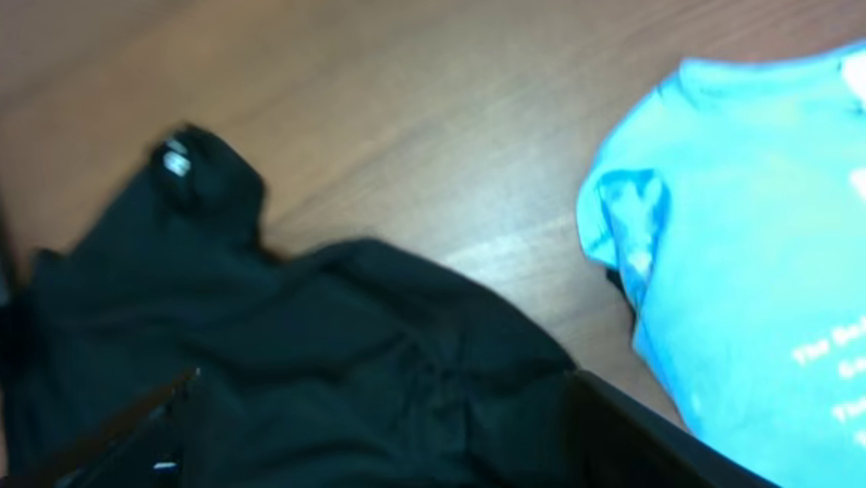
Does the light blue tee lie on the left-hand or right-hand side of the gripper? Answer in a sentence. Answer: Relative to the end effector, the light blue tee falls on the right.
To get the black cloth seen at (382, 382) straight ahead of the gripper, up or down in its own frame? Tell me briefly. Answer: It's down.
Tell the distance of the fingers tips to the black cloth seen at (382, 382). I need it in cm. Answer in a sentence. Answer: Measured at the fingertips, my distance to the black cloth seen at (382, 382) is 33.0 centimetres.
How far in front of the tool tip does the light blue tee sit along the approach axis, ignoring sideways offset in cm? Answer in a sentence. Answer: The remaining forward travel before the fingers are even with the light blue tee is 24.7 centimetres.
